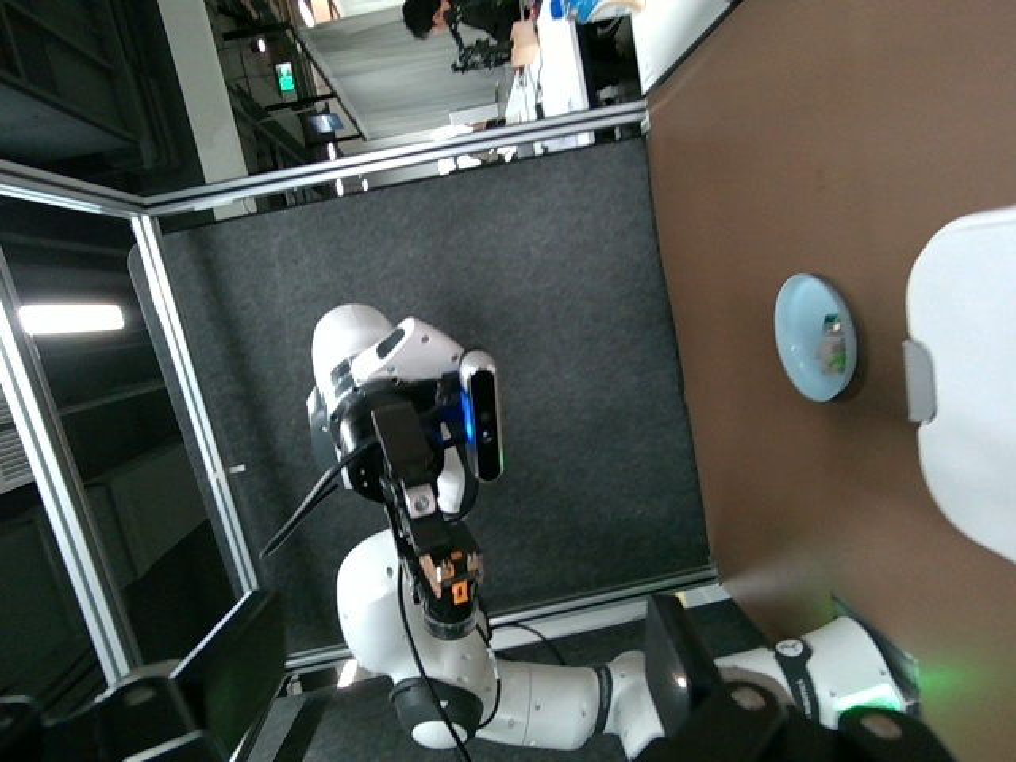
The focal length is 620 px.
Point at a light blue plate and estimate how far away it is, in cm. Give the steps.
Location: (805, 300)
Edges: (815, 277), (815, 400)
Size in pixels = 400 - 277 = 123 px
Real size ≈ 17.9 cm
Depth = focal length · real size / size in pixels = 620 · 17.9 / 123 = 90.2 cm
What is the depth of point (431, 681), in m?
0.656
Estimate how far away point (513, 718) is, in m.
0.795
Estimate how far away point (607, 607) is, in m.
1.605
